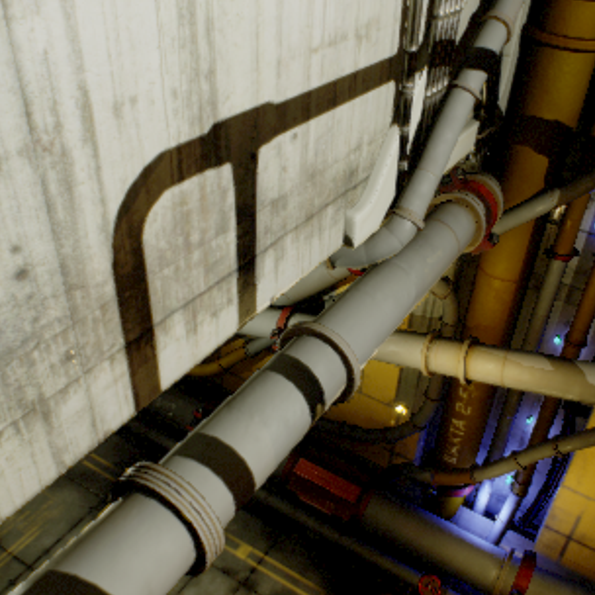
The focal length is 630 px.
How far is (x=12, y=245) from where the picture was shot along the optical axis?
242cm

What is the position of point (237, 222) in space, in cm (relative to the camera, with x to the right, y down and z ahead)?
(-31, -42, 355)

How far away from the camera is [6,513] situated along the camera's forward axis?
2902 millimetres

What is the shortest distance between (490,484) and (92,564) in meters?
8.85

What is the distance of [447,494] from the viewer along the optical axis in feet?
34.4

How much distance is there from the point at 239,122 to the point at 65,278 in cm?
118

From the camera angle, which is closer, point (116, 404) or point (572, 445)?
point (116, 404)

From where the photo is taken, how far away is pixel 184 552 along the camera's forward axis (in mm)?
3148

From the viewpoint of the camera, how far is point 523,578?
30.7ft

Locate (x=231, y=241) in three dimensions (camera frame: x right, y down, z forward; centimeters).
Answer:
(-34, -31, 358)

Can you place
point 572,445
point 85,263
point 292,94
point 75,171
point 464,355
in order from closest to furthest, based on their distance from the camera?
point 75,171, point 85,263, point 292,94, point 464,355, point 572,445

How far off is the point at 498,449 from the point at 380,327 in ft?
20.8

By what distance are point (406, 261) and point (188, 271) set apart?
7.35 ft

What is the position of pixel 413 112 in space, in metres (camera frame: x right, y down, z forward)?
(0.94, -1.46, 4.85)

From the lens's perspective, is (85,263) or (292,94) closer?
(85,263)

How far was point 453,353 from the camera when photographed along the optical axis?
26.0 feet

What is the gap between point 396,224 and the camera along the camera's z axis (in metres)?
4.98

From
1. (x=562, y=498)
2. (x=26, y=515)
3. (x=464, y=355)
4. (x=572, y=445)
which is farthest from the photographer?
(x=26, y=515)

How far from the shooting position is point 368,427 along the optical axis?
37.2 feet

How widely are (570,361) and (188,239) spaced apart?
5612mm

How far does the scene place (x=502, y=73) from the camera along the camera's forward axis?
6.72 m

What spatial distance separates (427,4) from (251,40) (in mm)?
2142

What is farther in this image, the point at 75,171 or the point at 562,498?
the point at 562,498
